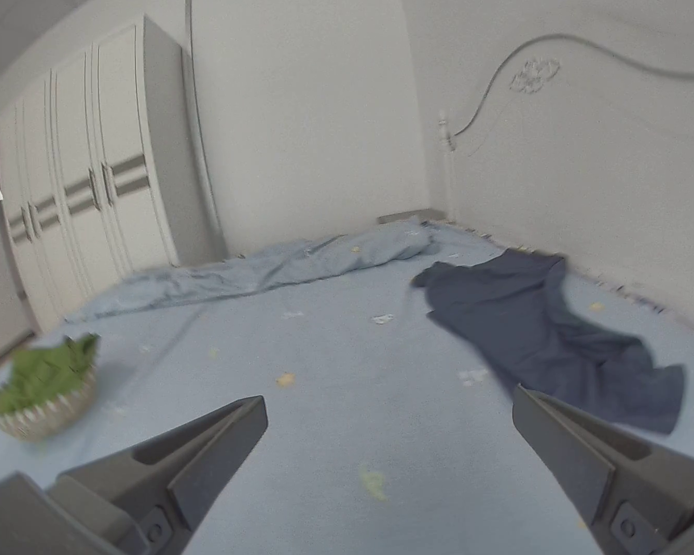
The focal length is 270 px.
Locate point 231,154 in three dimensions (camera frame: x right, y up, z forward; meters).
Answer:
(-0.818, 0.830, 1.701)

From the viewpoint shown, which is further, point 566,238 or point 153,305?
point 153,305

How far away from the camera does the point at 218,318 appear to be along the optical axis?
28.14 inches

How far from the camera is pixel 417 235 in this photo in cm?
94.2

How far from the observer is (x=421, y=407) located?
12.92 inches

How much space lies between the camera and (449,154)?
48.11 inches

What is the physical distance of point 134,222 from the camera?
131.2cm

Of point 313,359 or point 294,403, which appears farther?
point 313,359

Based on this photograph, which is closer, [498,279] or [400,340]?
[400,340]

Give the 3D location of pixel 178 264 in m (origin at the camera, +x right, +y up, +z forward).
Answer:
(-0.953, 0.067, 1.407)

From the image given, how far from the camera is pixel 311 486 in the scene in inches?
9.90

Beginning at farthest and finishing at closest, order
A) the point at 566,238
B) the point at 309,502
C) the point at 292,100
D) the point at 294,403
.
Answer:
the point at 292,100
the point at 566,238
the point at 294,403
the point at 309,502

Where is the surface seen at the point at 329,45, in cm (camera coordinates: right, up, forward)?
(-16.7, 157.8, 148.3)

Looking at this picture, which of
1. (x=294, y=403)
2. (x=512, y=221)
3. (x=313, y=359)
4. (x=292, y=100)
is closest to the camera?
(x=294, y=403)

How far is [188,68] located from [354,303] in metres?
2.06

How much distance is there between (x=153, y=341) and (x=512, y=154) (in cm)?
122.8

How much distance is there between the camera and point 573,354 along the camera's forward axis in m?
0.31

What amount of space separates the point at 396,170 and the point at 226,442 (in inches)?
76.74

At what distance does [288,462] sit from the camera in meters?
0.29

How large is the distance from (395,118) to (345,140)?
390 mm

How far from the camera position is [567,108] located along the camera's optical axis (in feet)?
1.53

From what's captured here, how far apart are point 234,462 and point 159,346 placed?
2.304 feet

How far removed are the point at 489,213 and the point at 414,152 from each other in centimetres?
101.5
